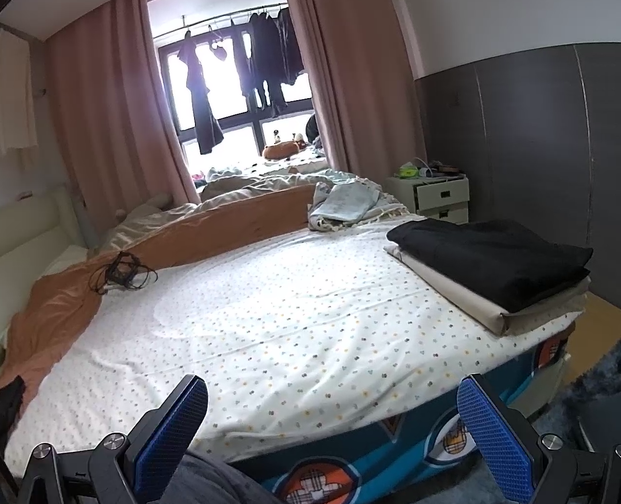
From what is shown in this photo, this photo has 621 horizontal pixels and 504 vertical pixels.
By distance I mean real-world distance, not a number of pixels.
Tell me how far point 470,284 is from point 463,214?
5.040ft

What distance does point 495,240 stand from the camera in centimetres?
56.0

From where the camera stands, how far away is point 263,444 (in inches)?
13.58

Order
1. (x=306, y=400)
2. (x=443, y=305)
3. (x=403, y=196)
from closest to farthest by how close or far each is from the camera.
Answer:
(x=306, y=400) < (x=443, y=305) < (x=403, y=196)

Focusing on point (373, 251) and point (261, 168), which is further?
point (261, 168)

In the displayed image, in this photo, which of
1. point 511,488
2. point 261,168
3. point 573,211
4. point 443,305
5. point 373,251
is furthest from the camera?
point 261,168

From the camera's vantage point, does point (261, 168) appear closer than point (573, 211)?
No

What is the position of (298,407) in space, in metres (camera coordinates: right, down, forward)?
(-0.018, 0.207, 0.366)

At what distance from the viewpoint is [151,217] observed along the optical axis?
1489 mm

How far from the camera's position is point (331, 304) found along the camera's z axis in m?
0.610

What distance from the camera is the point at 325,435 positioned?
0.351 metres

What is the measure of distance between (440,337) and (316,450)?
0.263 metres

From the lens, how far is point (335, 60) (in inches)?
65.44

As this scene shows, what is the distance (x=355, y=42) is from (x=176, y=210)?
1.571 metres

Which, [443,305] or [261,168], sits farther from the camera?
[261,168]

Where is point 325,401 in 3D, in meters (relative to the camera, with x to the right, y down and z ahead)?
(0.019, 0.200, 0.368)

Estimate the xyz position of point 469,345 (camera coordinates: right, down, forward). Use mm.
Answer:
(242, 137, 397)

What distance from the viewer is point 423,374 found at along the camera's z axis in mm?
377

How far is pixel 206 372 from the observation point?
0.478m

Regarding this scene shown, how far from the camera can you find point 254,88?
2128mm

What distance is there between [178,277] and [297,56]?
6.292ft

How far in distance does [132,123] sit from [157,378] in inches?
69.36

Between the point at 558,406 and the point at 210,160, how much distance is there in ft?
8.929
